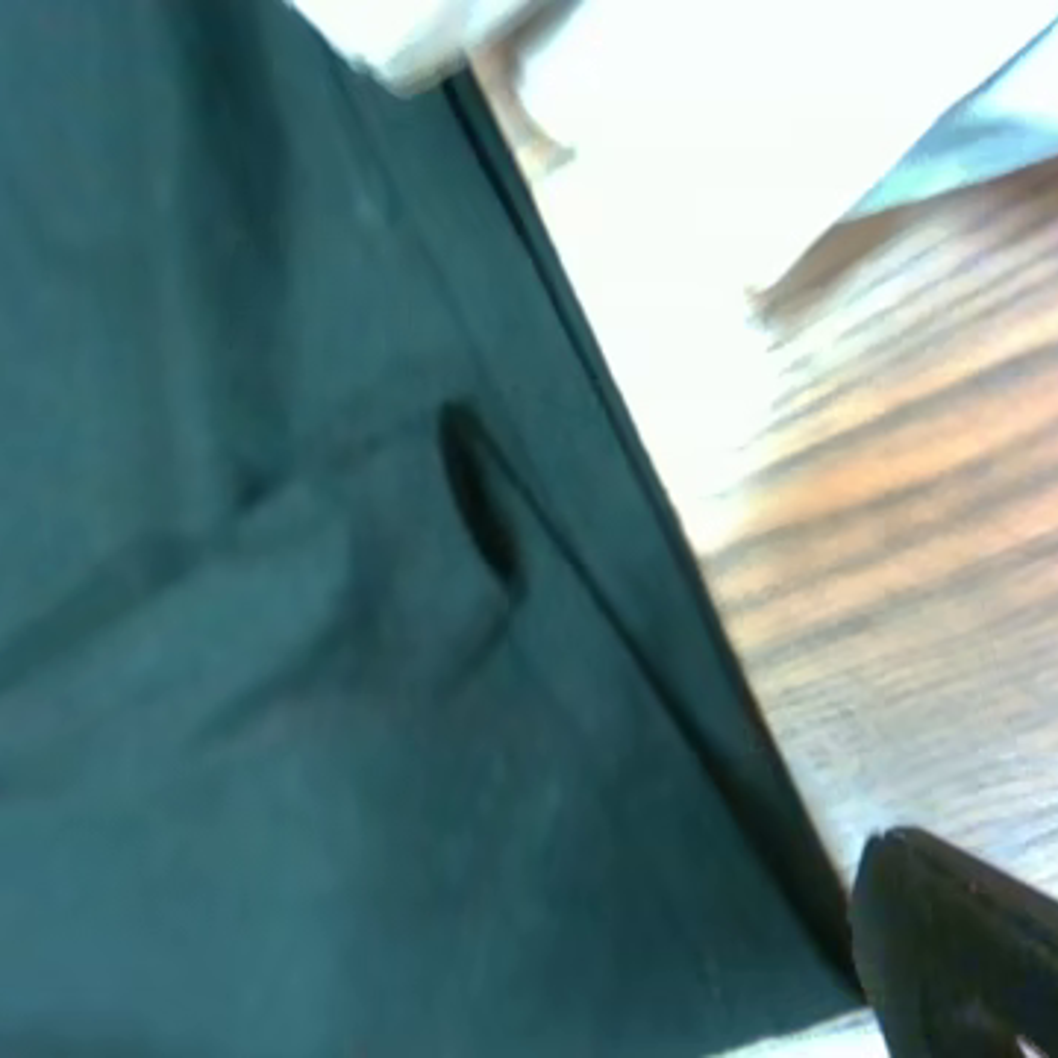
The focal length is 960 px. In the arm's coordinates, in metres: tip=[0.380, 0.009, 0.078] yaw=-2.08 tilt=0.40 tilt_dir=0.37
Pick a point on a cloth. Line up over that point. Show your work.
Cloth: at (7, 530)
Spot straight below the gripper: (552, 638)
Gap right in the picture ≈ -0.123 m
Gap up in the picture ≈ 0.011 m
Picture right, in the arm's axes = (cos(yaw), sin(yaw)) = (cos(-2.08), sin(-2.08)) = (-0.487, -0.873)
Picture up, in the arm's axes = (-sin(yaw), cos(yaw)) = (0.873, -0.487)
Move = gap right · picture right + gap up · picture up = -0.123 · (-0.487, -0.873) + 0.011 · (0.873, -0.487) = (0.070, 0.102) m
Goal = tip + move = (0.380, 0.009) + (0.070, 0.102) = (0.450, 0.111) m
Distance to move = √(0.070² + 0.102²) = 0.124 m
Lined up before the move (within 0.02 m)? 0.124 ≥ 0.02, so no
